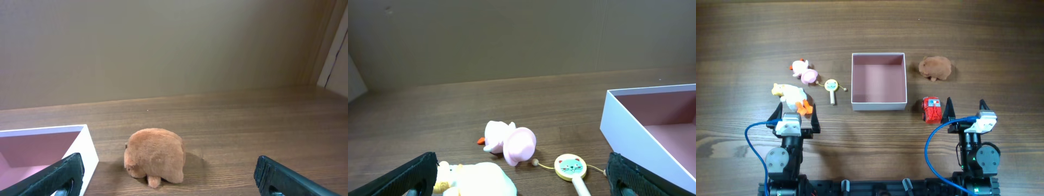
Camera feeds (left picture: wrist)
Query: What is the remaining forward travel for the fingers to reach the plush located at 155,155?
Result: 14.2 cm
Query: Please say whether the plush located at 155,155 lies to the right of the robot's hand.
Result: no
